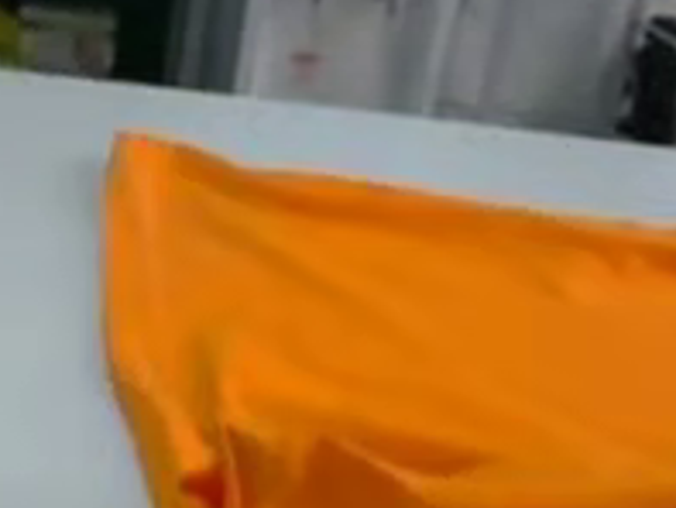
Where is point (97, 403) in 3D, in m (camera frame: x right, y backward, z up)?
(-0.070, -0.322, -0.043)

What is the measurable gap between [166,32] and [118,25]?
0.257ft

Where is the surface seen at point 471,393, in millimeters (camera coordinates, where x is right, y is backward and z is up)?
(42, -363, -45)

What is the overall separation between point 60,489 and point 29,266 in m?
0.131

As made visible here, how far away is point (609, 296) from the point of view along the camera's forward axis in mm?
459

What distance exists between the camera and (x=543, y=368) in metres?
0.391

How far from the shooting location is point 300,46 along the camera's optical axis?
1.581 metres

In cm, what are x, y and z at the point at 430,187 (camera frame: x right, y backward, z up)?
(4.3, -54.7, 3.1)

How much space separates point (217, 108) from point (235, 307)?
9.07 inches

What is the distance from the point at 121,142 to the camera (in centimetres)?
47.5

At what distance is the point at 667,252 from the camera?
493mm

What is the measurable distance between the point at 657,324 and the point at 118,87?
30.7 centimetres

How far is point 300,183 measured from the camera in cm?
47.9

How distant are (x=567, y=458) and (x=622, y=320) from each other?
122 millimetres

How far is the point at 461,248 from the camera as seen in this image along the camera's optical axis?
0.473m

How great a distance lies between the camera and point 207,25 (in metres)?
1.729

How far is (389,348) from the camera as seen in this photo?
0.382 meters
